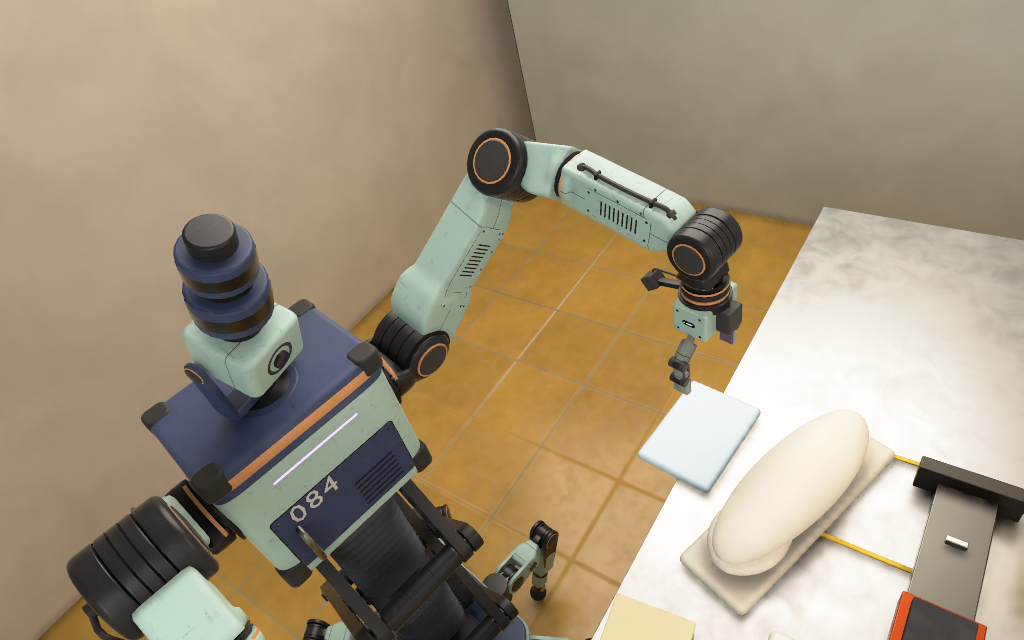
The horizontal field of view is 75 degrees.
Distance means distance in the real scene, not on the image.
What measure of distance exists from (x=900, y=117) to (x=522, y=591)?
203.1 cm

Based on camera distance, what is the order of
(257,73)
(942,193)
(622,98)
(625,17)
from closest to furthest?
(257,73) → (942,193) → (625,17) → (622,98)

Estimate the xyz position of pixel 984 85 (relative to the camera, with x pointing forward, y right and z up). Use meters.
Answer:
(2.108, 1.498, 0.743)

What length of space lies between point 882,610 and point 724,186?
7.373 ft

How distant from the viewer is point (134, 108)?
1.965 meters

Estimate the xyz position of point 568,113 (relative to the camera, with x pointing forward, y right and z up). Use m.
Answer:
(3.127, 0.266, 0.971)

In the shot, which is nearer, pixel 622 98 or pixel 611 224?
pixel 611 224

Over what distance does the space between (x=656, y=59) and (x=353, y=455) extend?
2268 millimetres

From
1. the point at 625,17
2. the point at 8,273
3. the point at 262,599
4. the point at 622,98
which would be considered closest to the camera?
the point at 8,273

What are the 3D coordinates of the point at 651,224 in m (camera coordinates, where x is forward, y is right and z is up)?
(0.831, 0.174, 0.119)

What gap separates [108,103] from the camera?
190.5 cm

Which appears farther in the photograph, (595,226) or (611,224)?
(595,226)

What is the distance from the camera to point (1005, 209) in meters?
2.323

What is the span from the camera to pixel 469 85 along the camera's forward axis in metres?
3.141

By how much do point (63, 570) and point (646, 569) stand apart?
2.056m

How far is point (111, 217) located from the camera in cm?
199.4

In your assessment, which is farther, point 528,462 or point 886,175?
point 886,175

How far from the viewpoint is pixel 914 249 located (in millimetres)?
1419

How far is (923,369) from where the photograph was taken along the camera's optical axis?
120.5cm

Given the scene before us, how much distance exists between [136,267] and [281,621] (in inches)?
46.81

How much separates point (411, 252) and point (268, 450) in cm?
231.7

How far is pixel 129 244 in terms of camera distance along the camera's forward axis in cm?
205.9

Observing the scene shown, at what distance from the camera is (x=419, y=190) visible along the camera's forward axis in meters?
3.056
